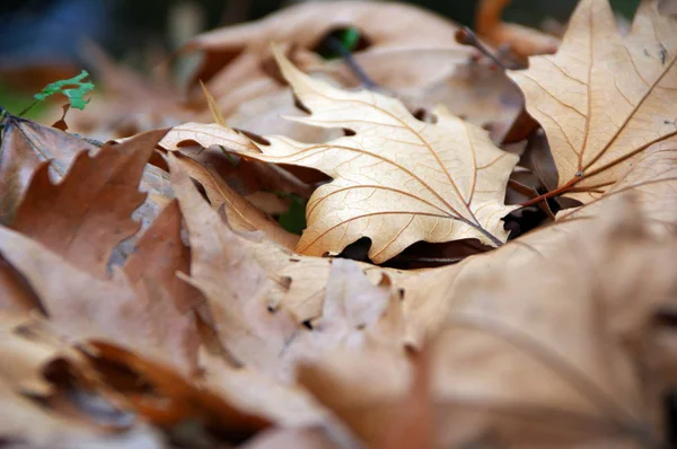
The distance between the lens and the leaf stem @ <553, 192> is 40.4 cm.
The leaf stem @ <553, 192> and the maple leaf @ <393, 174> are 7.8 cm apart.
